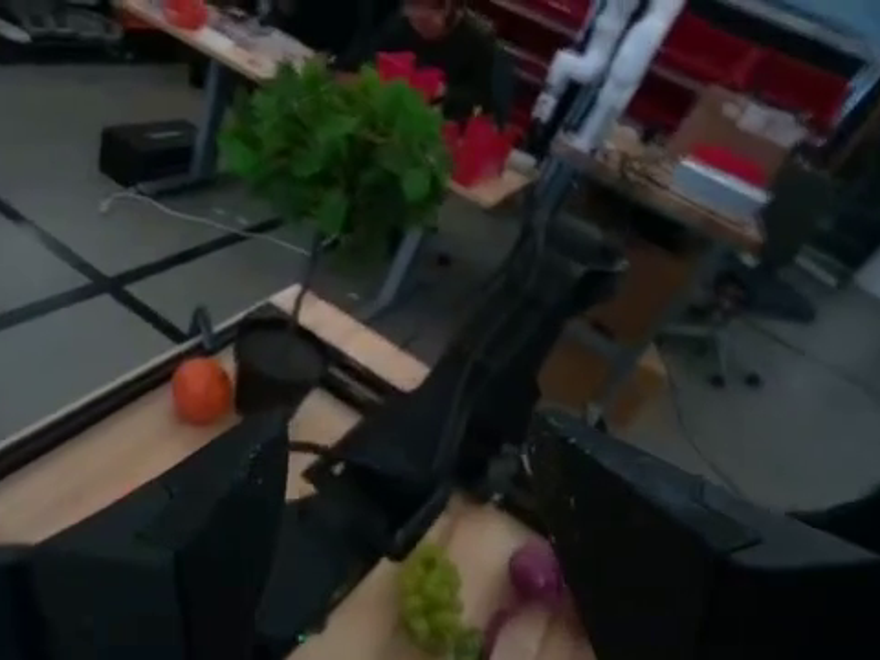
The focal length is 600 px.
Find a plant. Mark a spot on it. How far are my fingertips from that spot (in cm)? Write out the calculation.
Where the fingertips would meet: pixel (416, 439), depth ≈ 11.0 cm
Plant: pixel (330, 143), depth ≈ 51.3 cm
Ahead = object depth − fingertip depth = 51.3 − 11.0 = 40.3 cm
Right of the fingertips ≈ -3.7 cm
Down from the fingertips ≈ -18.5 cm
Straight-line distance = √(ahead² + right² + down²) = √(40.3² + (-3.7)² + (-18.5)²) = 44.5 cm
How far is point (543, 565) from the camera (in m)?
0.653
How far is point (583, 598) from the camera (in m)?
0.087
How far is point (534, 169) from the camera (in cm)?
227.3
